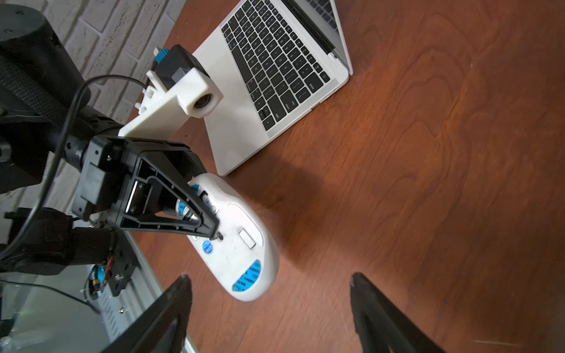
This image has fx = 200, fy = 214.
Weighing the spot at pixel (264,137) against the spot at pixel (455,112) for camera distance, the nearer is the spot at pixel (455,112).
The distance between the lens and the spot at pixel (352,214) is 7.8in.
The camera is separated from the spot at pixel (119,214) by 6.2in.
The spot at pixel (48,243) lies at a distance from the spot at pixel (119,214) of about 11.3in.
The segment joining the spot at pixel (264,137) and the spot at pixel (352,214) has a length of 5.8in.
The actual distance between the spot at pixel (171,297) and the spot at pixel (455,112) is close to 9.7in.
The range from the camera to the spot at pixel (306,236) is 8.5in.
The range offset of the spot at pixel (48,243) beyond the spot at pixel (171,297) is 9.2in.
